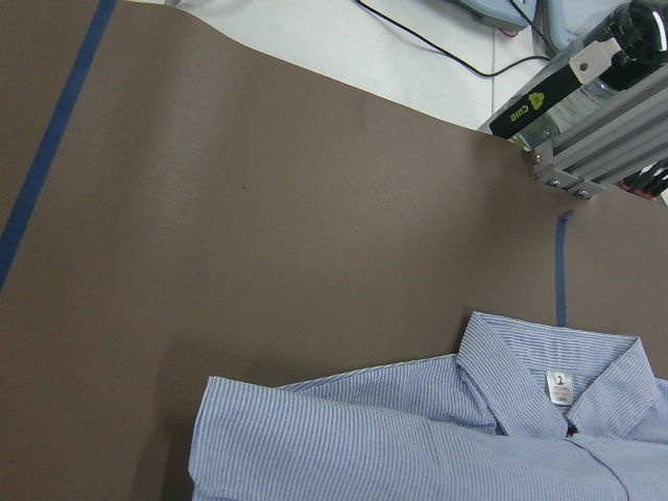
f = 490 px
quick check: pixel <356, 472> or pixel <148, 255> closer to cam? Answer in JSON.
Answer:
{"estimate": "pixel <356, 472>"}
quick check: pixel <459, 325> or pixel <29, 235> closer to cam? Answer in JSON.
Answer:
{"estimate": "pixel <29, 235>"}
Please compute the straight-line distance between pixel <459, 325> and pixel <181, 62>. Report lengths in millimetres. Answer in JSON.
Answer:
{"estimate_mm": 278}
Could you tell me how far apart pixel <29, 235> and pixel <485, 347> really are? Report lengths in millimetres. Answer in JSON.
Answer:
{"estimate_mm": 307}
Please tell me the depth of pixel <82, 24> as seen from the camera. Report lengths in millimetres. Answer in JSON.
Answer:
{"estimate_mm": 326}
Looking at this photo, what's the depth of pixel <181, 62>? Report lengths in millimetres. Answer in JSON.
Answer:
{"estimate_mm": 344}
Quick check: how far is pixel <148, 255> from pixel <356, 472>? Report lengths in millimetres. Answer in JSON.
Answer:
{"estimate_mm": 174}
